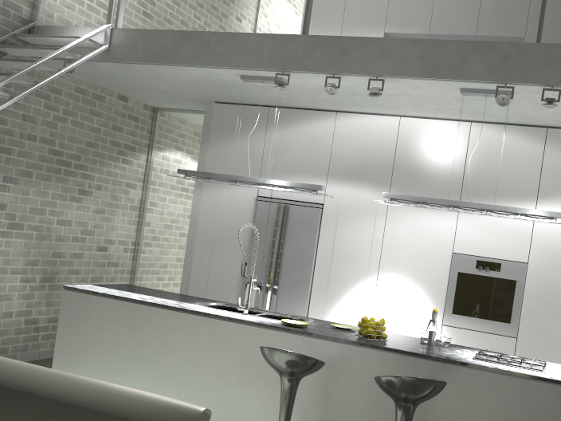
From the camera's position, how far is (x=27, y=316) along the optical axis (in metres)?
7.29

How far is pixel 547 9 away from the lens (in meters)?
8.58

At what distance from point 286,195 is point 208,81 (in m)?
1.42

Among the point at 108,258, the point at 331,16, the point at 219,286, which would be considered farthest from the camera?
the point at 331,16

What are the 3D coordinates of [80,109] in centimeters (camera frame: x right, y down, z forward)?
(-212, -106, 769)

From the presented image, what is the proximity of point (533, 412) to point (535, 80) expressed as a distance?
2348mm

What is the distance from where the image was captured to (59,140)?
745 centimetres

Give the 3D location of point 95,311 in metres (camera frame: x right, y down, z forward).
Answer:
(-1.53, 0.84, 5.92)

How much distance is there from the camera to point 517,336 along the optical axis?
21.1 ft

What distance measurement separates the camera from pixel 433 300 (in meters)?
6.71

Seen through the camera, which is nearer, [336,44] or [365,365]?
[365,365]

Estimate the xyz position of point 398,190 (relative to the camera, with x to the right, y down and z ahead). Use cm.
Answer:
(117, -20, 694)

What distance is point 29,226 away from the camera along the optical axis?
283 inches

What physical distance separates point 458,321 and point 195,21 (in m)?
5.41

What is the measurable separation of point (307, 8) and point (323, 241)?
2.39 m

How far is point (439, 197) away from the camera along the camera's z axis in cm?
677

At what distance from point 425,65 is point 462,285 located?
2.26 meters

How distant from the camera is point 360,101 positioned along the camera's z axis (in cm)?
665

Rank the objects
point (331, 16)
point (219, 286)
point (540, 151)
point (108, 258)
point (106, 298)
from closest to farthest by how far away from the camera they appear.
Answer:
1. point (106, 298)
2. point (540, 151)
3. point (219, 286)
4. point (108, 258)
5. point (331, 16)

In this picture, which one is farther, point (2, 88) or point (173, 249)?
point (173, 249)

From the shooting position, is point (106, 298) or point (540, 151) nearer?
point (106, 298)

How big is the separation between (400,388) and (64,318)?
3147 mm

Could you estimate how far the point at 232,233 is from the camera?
7.62 meters
